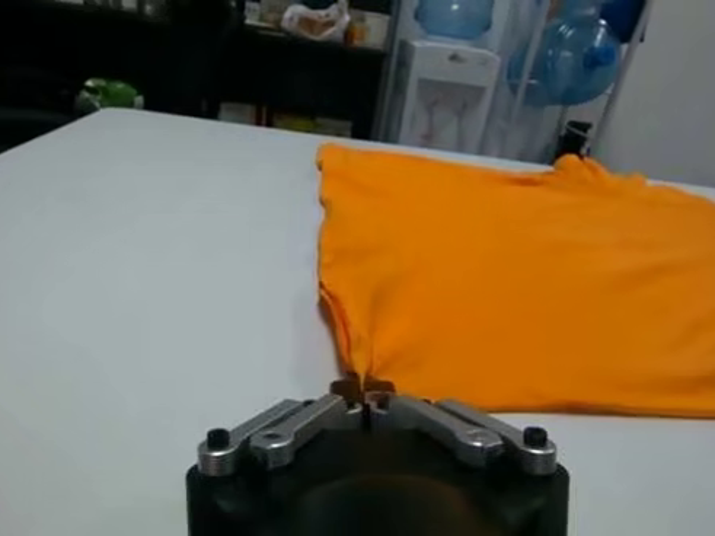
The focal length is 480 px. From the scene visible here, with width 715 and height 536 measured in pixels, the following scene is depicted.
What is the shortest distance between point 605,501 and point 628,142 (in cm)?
233.7

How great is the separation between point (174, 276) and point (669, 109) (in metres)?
2.414

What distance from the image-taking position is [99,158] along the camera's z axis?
18.14 inches

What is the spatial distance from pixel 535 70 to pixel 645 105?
76.8 cm

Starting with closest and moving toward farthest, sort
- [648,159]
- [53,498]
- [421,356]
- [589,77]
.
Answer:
[53,498] < [421,356] < [589,77] < [648,159]

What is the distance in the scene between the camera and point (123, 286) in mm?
279

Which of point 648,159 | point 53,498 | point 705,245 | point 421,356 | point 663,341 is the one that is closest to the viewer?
point 53,498

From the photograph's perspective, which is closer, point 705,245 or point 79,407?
point 79,407

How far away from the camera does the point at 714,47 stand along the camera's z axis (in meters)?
1.986

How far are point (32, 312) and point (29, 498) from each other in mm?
120

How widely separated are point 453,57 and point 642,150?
45.30 inches

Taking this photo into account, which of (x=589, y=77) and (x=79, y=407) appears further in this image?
(x=589, y=77)

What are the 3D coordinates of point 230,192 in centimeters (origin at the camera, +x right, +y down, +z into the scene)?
(-11.6, -6.8, 43.1)

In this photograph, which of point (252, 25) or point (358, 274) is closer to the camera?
point (358, 274)

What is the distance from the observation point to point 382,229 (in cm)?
39.9

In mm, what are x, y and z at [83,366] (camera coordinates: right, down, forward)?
(-129, 46, 218)

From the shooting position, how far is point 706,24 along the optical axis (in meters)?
1.944

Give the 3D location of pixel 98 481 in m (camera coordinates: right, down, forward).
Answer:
(-0.095, 0.078, 0.169)

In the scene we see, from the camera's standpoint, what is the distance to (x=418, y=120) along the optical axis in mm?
1680

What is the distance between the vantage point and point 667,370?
27.8 cm

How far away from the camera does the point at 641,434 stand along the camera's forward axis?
9.27 inches

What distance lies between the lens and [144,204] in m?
0.385

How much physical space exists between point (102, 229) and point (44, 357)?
0.465 feet
